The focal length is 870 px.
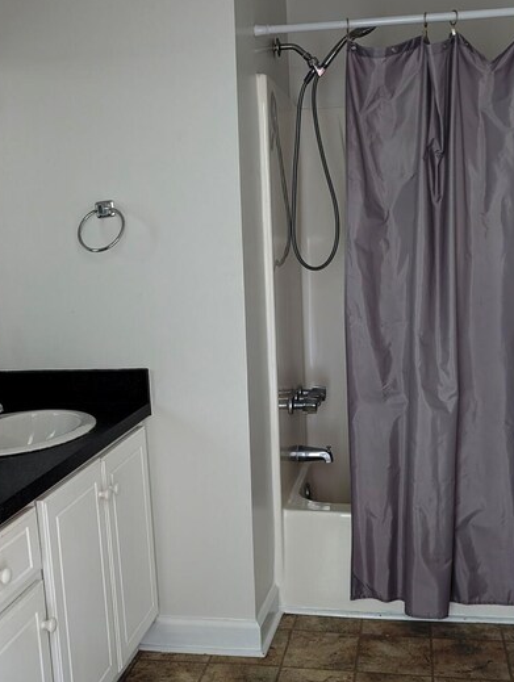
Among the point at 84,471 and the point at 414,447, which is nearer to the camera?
the point at 84,471

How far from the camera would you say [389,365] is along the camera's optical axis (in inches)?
104

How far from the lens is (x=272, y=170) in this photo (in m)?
2.81

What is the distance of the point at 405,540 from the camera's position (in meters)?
2.69

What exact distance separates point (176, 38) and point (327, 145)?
961 millimetres

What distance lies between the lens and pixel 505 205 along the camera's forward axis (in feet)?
8.34

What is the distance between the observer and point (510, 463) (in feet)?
8.54

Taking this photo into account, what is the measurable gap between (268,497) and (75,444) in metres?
0.90

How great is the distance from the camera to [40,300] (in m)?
2.59

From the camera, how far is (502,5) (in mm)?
3134

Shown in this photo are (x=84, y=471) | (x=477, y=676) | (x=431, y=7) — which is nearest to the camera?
(x=84, y=471)

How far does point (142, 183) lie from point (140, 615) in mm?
1235

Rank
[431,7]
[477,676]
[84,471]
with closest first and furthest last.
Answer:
[84,471]
[477,676]
[431,7]

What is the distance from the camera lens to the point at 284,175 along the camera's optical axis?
2.97 meters

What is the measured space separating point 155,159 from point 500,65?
1009 mm

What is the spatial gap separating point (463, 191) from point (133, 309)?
1019 mm

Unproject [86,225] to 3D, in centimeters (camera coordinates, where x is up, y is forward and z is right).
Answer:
(33, 253, -49)

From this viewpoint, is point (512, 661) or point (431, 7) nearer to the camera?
point (512, 661)

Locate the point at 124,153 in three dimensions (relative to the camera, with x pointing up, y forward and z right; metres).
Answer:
(0.53, 2.48, -0.37)

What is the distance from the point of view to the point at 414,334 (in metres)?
2.58

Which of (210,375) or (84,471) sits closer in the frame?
(84,471)

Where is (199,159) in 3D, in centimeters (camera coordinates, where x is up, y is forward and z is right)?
(50, 244, -16)

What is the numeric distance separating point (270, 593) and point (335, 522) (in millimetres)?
314
